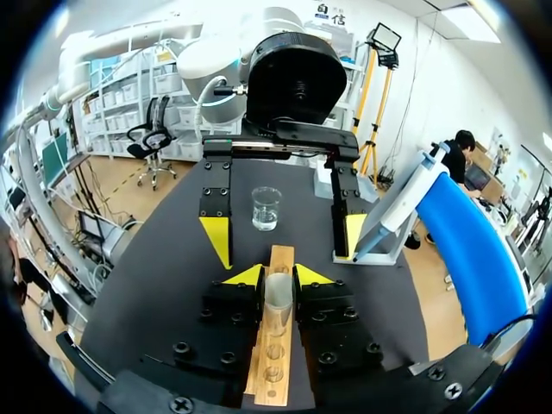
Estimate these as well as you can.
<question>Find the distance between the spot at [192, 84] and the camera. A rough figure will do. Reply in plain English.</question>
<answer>That's 22 centimetres.</answer>
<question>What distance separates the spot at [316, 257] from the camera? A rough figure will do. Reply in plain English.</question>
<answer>Roughly 37 centimetres from the viewpoint.</answer>
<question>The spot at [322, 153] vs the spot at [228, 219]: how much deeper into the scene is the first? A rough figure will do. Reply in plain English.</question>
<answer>4 centimetres.</answer>
